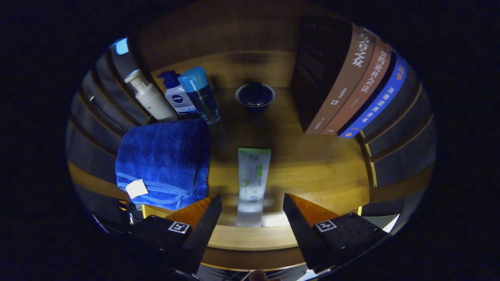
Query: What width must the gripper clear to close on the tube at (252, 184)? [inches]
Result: about 1.6 in
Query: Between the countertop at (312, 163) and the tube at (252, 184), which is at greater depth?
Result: the countertop
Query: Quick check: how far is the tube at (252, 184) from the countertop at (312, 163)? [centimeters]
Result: about 11.5 cm
